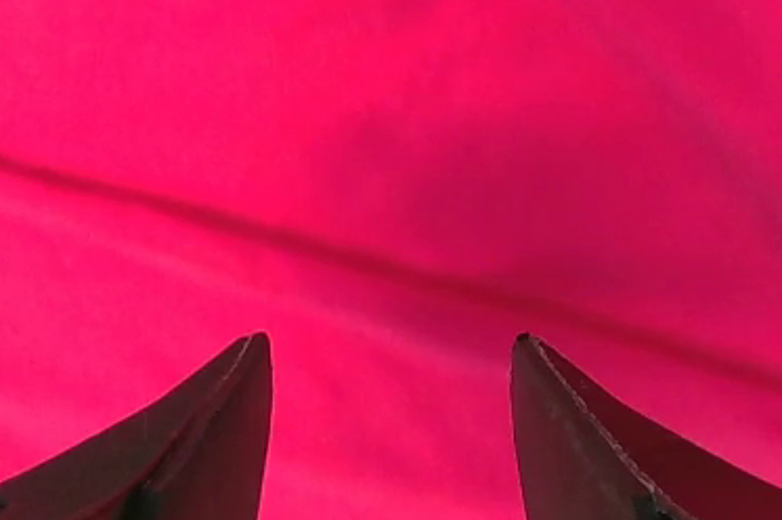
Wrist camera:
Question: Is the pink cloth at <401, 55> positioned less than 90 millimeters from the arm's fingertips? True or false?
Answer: true

